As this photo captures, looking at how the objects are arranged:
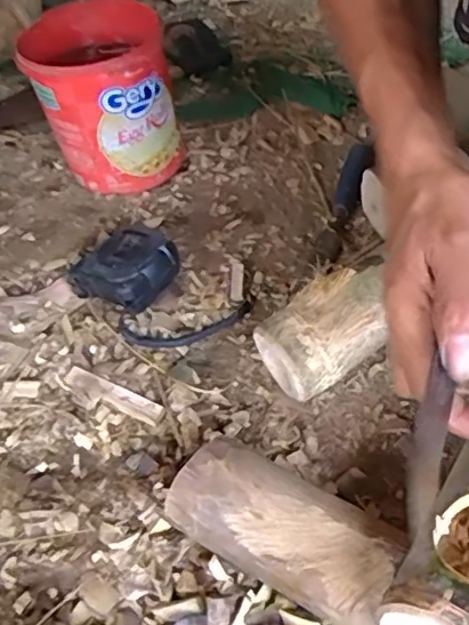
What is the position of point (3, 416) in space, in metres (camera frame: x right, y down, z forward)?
(-0.179, 0.080, 0.533)

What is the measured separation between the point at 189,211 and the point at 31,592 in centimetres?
39.1

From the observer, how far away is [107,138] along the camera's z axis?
0.656 meters

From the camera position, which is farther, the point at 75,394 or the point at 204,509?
the point at 75,394

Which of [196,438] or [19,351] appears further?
[19,351]

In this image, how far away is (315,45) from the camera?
2.901 feet

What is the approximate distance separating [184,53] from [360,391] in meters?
0.565

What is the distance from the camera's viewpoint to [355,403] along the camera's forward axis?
51.6 cm

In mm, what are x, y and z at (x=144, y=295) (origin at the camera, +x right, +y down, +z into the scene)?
(-78, -16, 577)

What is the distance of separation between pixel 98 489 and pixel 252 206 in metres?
0.332

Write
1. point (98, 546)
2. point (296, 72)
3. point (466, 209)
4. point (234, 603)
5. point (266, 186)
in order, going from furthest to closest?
point (296, 72) > point (266, 186) > point (98, 546) > point (234, 603) > point (466, 209)

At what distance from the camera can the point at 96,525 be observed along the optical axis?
0.481m

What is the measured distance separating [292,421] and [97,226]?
12.21 inches

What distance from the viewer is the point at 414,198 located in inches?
12.03

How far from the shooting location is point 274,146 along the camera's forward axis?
0.756m

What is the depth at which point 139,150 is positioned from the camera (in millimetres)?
676

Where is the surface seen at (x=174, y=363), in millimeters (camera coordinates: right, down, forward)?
(-50, 43, 559)

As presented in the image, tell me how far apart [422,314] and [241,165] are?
0.474 meters

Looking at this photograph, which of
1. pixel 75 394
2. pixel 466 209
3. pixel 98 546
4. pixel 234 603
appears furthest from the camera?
pixel 75 394

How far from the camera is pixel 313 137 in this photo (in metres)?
0.756

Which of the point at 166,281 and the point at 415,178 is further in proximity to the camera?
the point at 166,281

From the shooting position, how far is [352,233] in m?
0.635

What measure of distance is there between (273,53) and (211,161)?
0.255m
